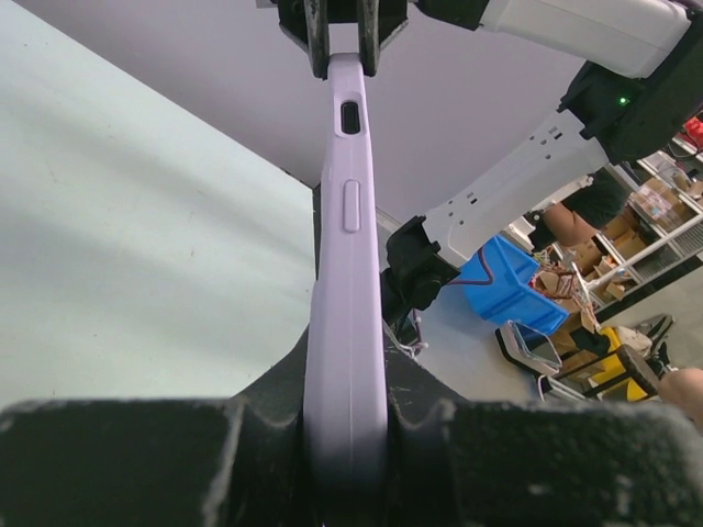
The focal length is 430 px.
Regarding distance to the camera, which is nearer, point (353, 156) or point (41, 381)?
point (353, 156)

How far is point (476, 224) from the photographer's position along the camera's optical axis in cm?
47.3

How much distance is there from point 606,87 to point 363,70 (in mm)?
368

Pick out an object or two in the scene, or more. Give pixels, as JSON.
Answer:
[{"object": "blue bin", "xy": [500, 280]}]

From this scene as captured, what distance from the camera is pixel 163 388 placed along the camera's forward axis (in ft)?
1.088

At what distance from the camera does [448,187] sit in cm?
84.1

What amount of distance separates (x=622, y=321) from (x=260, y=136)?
4368 millimetres

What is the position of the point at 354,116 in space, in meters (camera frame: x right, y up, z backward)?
(0.000, 0.040, -0.115)

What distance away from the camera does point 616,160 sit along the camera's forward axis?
41.0cm

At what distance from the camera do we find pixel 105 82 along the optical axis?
0.528 meters

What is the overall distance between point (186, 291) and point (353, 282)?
0.369 metres

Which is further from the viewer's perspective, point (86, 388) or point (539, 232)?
point (539, 232)

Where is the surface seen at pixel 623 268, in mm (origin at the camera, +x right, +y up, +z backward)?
(2406, -16, -3820)

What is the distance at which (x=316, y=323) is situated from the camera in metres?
0.074

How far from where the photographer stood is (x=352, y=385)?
65 mm

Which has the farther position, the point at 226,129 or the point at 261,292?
the point at 226,129

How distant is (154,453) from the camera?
3.2 centimetres

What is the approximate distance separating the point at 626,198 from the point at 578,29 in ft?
4.676
